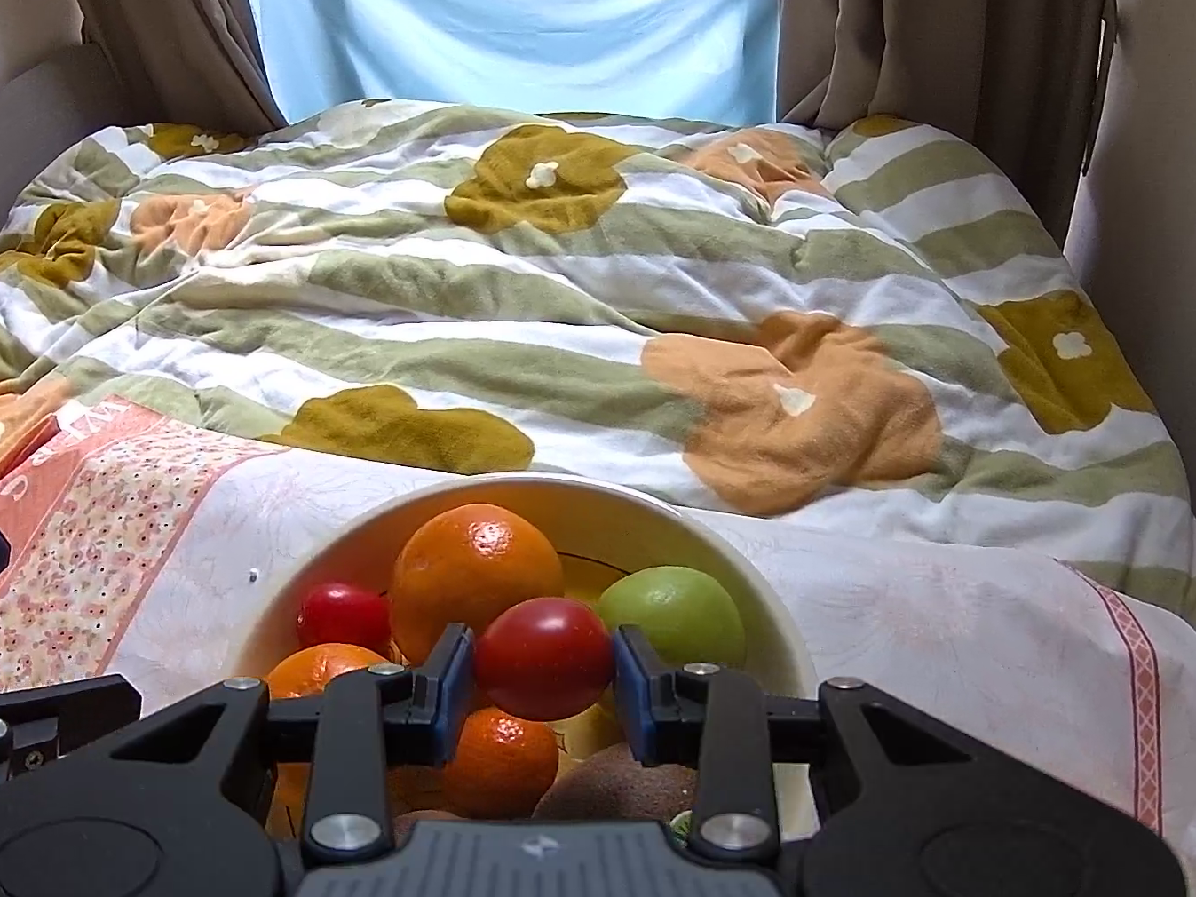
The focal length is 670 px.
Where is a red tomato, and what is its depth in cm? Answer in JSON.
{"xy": [545, 656], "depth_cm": 13.1}
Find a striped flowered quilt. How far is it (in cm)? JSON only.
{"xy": [846, 331], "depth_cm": 60.5}
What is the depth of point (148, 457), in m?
0.343
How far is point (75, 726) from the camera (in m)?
0.117
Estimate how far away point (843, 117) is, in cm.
89.7
